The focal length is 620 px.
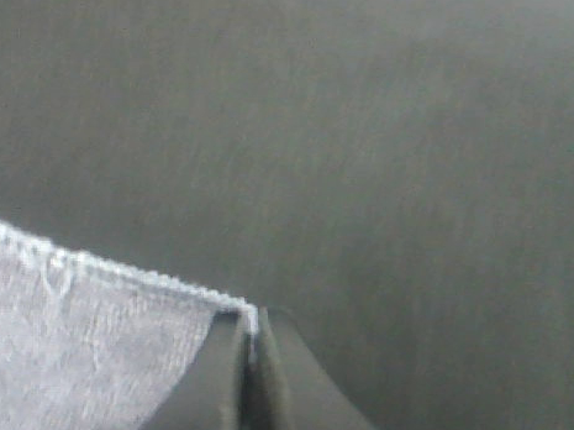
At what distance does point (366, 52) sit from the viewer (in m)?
0.437

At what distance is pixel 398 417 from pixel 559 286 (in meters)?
0.144

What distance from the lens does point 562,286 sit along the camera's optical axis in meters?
0.381

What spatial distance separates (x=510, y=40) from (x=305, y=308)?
1.046 feet

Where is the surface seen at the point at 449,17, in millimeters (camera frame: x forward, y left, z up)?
(493, -128, 155)

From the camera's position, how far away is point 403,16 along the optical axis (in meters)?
0.478

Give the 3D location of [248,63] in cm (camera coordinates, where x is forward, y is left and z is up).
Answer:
(38.7, 2.4, 9.6)

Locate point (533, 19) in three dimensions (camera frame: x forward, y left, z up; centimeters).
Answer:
(53.5, -20.7, 16.5)

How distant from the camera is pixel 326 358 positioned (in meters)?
0.300

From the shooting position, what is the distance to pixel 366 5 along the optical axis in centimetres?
47.0

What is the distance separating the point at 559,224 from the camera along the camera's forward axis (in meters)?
0.412

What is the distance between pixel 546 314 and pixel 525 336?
24 millimetres

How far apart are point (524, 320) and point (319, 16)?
24.4cm

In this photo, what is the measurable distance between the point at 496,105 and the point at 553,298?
0.498 feet

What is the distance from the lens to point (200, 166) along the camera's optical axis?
0.331 m

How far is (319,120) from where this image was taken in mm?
383

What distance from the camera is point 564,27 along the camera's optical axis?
546 mm
